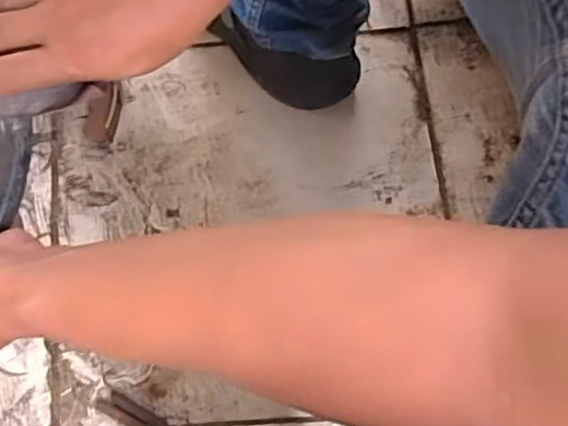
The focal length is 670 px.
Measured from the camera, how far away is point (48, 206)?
66.9cm

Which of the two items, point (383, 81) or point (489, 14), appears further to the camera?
point (383, 81)

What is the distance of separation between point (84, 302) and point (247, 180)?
16.58 inches

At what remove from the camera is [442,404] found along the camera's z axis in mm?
236

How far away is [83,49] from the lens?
1.133ft

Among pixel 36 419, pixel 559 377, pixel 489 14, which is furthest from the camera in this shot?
pixel 36 419

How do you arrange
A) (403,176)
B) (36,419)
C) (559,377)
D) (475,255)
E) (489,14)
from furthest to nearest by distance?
(403,176) > (36,419) > (489,14) > (475,255) > (559,377)

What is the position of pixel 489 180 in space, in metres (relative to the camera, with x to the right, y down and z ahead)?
(0.207, -0.034, 0.727)

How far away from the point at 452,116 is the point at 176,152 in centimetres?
29.8

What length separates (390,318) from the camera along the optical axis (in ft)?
0.808

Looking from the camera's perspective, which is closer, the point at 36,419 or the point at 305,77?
the point at 36,419

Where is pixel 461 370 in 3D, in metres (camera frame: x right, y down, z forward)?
(0.057, 0.051, 0.233)

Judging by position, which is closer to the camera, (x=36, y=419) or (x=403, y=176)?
(x=36, y=419)

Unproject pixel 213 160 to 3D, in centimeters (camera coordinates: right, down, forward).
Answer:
(-7.6, -5.6, 70.3)

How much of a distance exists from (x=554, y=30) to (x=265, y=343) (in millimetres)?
254

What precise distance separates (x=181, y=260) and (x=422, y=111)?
1.671ft

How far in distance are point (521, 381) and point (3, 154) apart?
27.6cm

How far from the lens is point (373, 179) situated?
2.356 feet

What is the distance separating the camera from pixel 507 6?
0.417m

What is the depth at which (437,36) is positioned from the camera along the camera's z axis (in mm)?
767

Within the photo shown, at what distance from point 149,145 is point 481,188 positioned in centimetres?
34.8

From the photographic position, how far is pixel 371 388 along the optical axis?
24.8 centimetres

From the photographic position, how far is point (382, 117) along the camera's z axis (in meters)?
0.734
